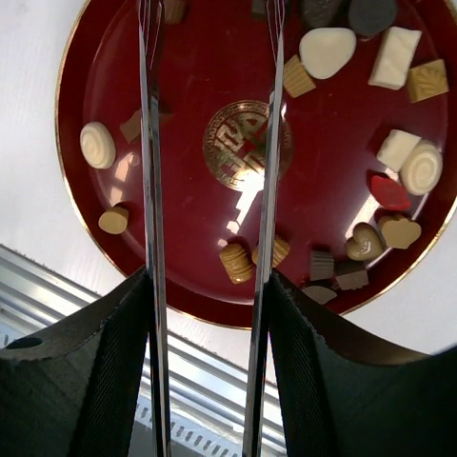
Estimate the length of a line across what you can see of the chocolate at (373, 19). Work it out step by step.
Physical size: about 2.7 cm
Opposite edges: (348, 19), (394, 19)
Size in the image = 394 - 348 = 46 px
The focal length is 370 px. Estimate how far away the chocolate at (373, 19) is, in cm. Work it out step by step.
Depth = focal length * physical size / size in the image = 370 * 2.7 / 46 = 21.7 cm
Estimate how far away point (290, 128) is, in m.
0.28
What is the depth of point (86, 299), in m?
0.38
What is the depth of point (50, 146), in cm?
32.7
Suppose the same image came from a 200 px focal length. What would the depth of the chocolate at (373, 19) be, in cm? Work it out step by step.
Depth = focal length * physical size / size in the image = 200 * 2.7 / 46 = 11.7 cm
